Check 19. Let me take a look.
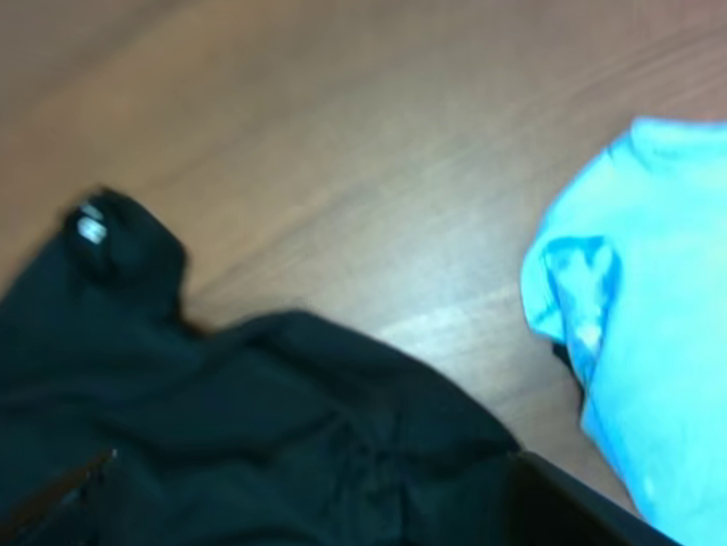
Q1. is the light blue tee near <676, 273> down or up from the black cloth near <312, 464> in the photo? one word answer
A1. up

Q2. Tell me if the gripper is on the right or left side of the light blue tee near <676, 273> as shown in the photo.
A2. left

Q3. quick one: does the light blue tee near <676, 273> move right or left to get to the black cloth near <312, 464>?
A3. left

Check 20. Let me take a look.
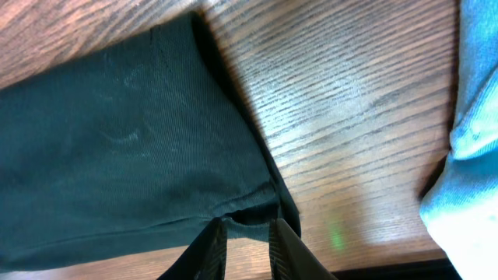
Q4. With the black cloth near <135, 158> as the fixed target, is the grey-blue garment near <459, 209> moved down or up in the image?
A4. up

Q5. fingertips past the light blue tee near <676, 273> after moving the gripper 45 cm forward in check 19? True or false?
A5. true

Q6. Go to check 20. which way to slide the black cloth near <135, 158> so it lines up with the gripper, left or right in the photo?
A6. right

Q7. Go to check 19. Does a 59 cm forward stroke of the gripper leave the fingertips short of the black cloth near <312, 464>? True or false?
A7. false

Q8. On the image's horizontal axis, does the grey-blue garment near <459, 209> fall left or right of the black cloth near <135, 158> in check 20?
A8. right

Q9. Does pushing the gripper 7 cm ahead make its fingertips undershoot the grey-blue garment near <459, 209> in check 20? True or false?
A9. false

